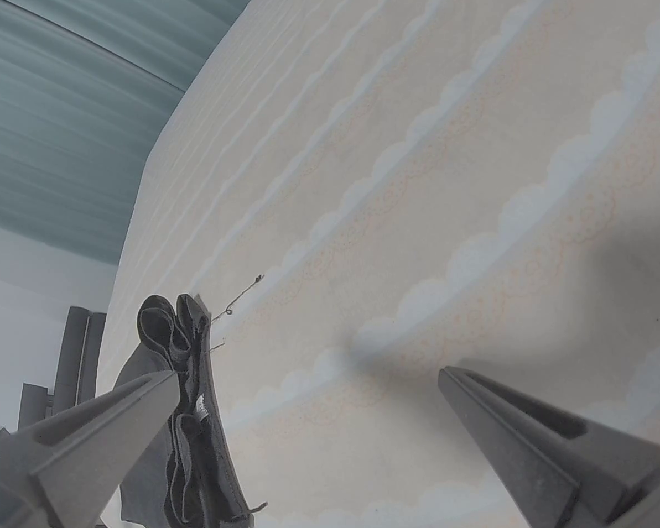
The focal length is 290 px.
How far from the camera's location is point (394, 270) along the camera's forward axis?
0.136 m

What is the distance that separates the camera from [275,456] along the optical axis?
0.490 feet

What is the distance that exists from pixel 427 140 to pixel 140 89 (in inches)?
64.72

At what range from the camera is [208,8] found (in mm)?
940

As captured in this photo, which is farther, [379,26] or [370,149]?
[379,26]

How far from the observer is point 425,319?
4.68 inches

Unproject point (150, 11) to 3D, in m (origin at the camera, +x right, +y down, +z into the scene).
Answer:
(-0.807, -1.145, 0.851)

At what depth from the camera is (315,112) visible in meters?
0.219

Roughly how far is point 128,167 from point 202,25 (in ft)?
3.154

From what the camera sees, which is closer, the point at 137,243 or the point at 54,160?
the point at 137,243

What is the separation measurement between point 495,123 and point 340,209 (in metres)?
0.096

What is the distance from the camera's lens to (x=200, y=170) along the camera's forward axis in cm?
40.2

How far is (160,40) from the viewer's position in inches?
38.46

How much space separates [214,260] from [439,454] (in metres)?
0.244

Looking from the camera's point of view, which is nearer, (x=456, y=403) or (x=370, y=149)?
(x=456, y=403)

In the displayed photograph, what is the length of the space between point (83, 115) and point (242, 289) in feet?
5.678

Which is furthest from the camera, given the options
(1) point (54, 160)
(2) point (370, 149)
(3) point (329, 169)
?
(1) point (54, 160)

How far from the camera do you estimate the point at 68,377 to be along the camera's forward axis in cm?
138.6

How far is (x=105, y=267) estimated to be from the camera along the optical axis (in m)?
1.939

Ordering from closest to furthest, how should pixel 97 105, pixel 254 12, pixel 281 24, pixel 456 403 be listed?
pixel 456 403 → pixel 281 24 → pixel 254 12 → pixel 97 105

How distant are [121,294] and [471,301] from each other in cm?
77.6

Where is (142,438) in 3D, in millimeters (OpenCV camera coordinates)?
(-53, 53, 67)

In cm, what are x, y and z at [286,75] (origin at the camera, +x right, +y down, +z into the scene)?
(-4.7, -21.7, 28.6)
